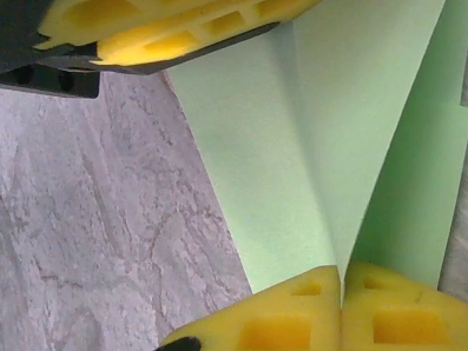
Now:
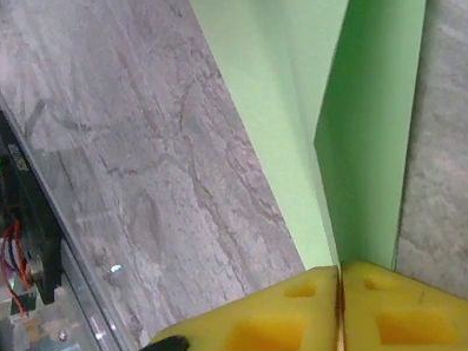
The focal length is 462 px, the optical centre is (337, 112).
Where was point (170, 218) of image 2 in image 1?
[118, 347]
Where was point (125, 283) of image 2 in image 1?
out of view
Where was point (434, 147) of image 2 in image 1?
hidden
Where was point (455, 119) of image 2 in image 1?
hidden
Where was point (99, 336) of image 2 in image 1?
out of view
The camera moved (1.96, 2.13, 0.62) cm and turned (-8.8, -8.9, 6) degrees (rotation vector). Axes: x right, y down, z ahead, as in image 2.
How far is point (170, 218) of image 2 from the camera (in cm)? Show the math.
Same point in image 1: (118, 347)
Lens distortion: small
With the camera's turn undone = (118, 347) rotated by (8.8, 8.9, -6) degrees = (230, 269)
Disparity in x = 230 − 170 = 60 px
Pixels from centre = 230 − 337 = -107 px
Depth = (focal length × move right − pixels from centre × move ahead) / disparity = (462 × 1.96 − (-107) × 0.62) / 60 = (905.52 − (-66.34)) / 60 = 971.86 / 60 = 16.2 cm
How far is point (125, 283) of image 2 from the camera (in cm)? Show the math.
Same point in image 1: out of view, so can't triangulate
Depth ≈ 21.4 cm
